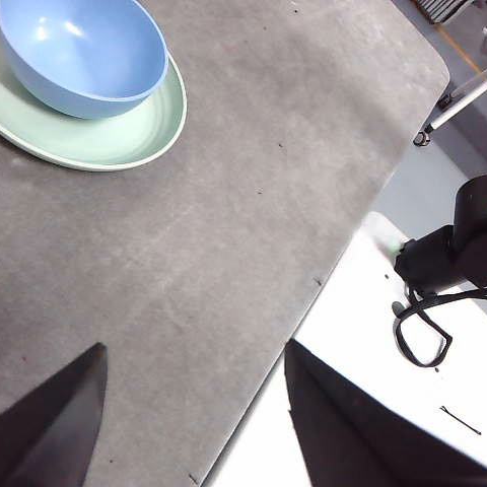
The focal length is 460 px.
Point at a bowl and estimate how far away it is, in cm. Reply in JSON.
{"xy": [89, 56], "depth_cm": 42.0}
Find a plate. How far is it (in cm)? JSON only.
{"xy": [125, 141], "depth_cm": 40.6}
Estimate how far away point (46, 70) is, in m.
0.40
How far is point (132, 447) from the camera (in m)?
0.31
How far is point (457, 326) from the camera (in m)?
0.52
